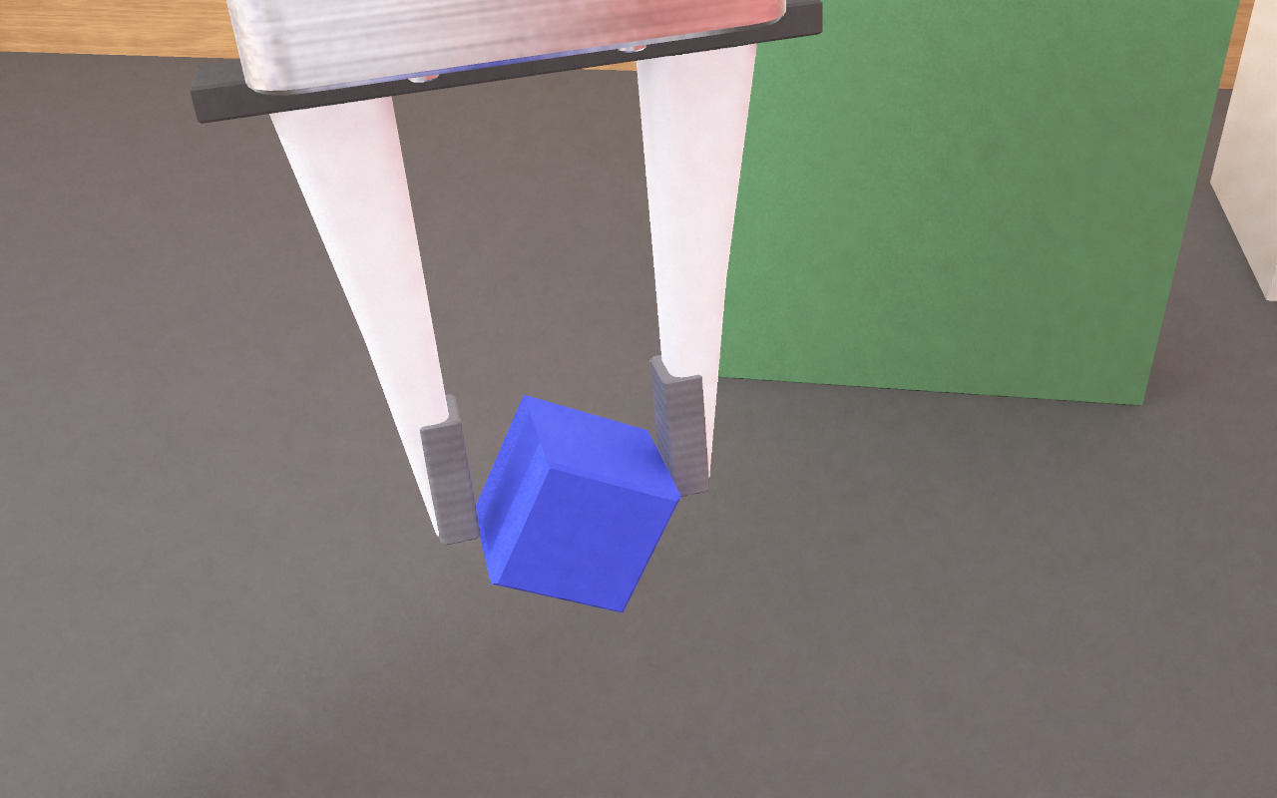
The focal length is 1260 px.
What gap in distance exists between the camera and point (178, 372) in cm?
201.0

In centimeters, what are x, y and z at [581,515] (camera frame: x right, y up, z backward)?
(-1.1, -2.3, -24.9)

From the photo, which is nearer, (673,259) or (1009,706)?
(673,259)

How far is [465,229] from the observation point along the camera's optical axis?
239.5cm

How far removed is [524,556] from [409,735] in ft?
3.960

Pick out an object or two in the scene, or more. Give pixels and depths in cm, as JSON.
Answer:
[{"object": "cube", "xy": [574, 506], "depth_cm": 24.7}]

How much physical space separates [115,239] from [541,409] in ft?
7.784

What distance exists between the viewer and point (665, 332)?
0.814ft

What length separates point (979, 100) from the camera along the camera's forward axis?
1.638 meters

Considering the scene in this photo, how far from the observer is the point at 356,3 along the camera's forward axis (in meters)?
0.187

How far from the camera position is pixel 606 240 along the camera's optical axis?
234.2cm

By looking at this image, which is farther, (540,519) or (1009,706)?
(1009,706)

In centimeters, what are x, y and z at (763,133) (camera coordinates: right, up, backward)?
(17.0, 36.1, -171.2)

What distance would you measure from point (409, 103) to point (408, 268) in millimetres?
2841

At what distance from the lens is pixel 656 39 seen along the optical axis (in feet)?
0.659

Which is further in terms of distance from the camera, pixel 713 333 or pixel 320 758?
pixel 320 758

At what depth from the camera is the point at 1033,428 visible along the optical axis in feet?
5.973
